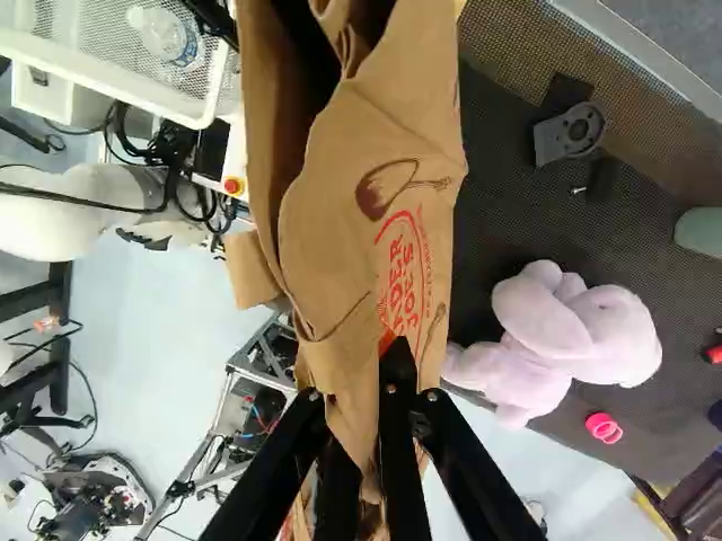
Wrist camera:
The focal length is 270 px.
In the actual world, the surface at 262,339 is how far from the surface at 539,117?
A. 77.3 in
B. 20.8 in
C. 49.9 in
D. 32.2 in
D
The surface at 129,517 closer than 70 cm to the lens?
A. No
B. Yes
A
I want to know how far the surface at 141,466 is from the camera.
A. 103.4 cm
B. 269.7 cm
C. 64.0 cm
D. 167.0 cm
D
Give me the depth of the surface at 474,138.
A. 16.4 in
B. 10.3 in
A
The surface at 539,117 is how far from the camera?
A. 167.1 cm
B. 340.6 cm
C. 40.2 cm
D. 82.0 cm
C
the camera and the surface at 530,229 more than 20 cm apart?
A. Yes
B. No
A
